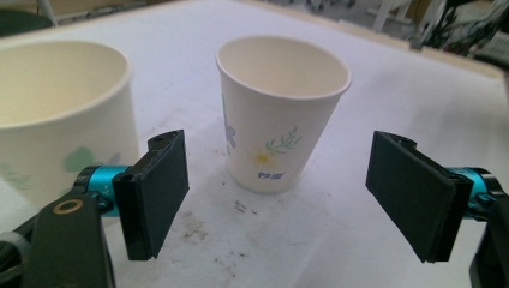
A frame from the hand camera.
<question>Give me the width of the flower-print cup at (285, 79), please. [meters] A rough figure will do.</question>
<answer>0.06 meters</answer>
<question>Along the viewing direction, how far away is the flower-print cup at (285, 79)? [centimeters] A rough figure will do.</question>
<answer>17 centimeters</answer>
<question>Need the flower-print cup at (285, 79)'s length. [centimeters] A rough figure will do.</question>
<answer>9 centimeters</answer>
